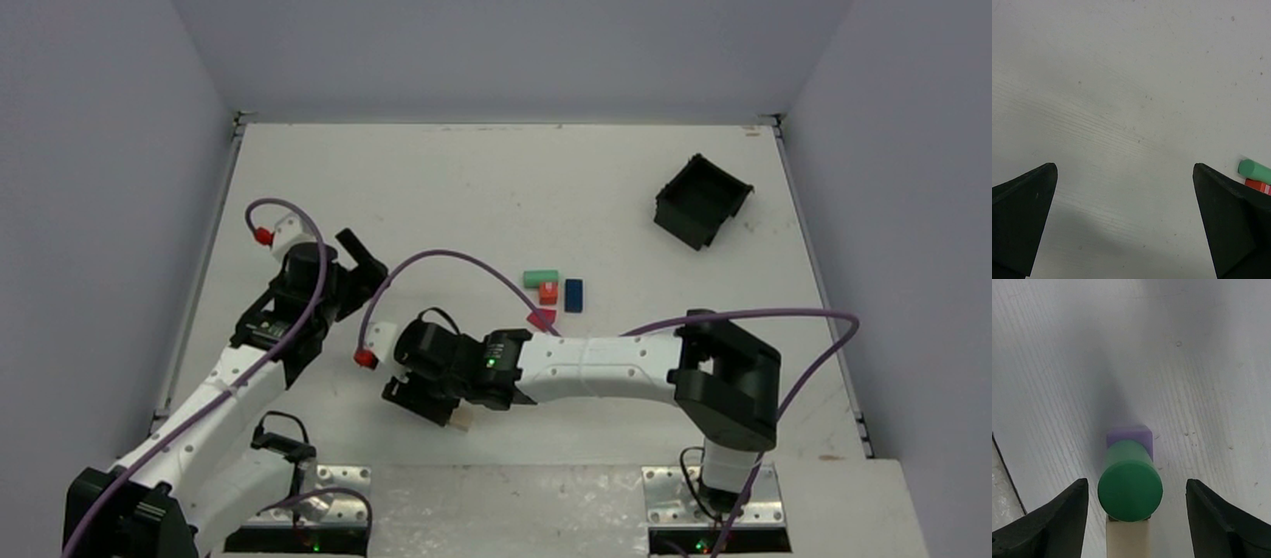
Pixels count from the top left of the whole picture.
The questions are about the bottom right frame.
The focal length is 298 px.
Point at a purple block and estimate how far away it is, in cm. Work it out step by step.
Location: (1135, 436)
Opposite edges: (1108, 432), (1152, 443)
Apparent size = √((1152 − 1108)² + (443 − 432)²) = 45 px
True size ≈ 3.1 cm
Depth = focal length × true size / apparent size = 298 × 3.1 / 45 = 20.5 cm
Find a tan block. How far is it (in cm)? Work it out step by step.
Location: (1128, 542)
Opposite edges: (1106, 540), (1149, 540)
Apparent size = 1149 − 1106 = 43 px
True size ≈ 3.0 cm
Depth = focal length × true size / apparent size = 298 × 3.0 / 43 = 20.8 cm
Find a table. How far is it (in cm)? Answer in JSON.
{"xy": [1256, 370], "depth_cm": 21.7}
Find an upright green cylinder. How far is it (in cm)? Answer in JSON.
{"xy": [1131, 489], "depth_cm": 12.8}
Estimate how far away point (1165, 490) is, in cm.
22.6
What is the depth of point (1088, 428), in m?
0.214
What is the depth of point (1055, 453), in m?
0.214
